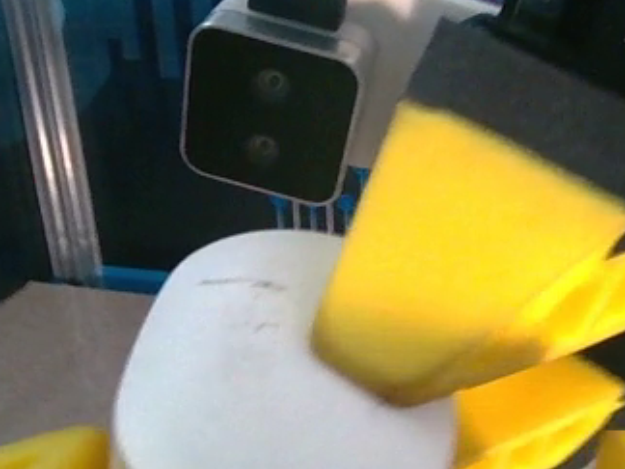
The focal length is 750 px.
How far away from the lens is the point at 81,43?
2.572 feet

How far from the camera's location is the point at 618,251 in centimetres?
8.8

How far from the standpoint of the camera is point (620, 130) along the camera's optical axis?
0.10 metres

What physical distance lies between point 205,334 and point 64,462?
0.02 meters

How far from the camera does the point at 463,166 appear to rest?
9.1 centimetres

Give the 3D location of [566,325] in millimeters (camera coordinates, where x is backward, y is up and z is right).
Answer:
(-95, -11, 32)

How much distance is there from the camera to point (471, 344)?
0.09m

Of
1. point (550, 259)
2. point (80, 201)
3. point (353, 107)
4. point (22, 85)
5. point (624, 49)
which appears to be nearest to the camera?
point (550, 259)

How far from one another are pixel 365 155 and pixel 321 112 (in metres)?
0.02

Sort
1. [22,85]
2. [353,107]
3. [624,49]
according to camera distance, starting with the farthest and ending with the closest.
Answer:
1. [22,85]
2. [353,107]
3. [624,49]

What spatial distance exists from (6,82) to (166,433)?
77.6 centimetres

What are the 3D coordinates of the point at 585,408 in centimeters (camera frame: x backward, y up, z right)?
(-13.4, -3.1, 4.9)

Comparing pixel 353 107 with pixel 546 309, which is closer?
pixel 546 309

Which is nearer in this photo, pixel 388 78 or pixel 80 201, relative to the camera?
pixel 388 78

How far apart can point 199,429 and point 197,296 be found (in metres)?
0.02

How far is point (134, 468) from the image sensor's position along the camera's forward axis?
8.1cm

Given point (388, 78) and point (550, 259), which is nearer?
point (550, 259)

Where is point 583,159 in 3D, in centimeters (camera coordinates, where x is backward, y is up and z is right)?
(-9.0, 0.9, 3.3)

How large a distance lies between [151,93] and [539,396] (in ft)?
2.31

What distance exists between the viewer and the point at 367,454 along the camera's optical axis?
0.275ft

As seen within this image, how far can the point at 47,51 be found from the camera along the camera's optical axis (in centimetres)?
78.1

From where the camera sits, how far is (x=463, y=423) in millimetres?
120

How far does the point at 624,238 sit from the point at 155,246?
802 mm
